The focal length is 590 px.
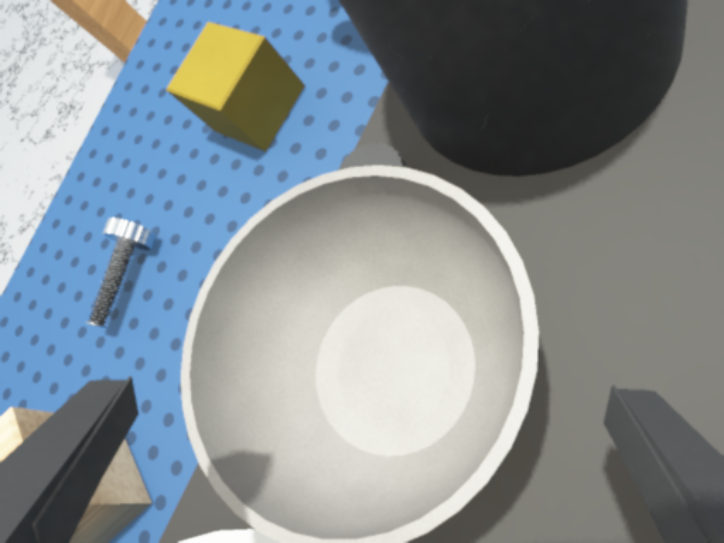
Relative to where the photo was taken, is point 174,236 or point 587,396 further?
point 174,236

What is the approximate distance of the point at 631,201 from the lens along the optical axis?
0.17 meters

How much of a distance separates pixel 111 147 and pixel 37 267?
0.211 feet

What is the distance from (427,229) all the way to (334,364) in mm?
53

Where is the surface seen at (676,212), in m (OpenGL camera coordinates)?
(0.087, 0.016, -0.165)

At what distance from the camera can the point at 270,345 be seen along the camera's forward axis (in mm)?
186

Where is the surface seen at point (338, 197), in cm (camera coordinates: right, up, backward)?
(-0.7, 2.1, -17.2)

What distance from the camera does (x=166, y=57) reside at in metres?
0.28

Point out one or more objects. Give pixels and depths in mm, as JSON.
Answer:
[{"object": "bolt", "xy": [119, 263], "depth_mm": 233}, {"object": "cube", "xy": [236, 85], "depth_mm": 211}, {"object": "bowl", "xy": [359, 358], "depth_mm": 185}]

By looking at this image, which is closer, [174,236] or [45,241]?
[174,236]

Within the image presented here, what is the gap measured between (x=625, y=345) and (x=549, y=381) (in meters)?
0.02

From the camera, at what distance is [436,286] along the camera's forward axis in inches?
7.08

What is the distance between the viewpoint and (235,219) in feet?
0.76

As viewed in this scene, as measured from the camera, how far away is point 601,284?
16.6 centimetres

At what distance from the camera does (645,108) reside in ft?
0.56

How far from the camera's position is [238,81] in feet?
0.69

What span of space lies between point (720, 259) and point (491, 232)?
6.6 cm

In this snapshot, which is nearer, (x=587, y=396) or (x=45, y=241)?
(x=587, y=396)
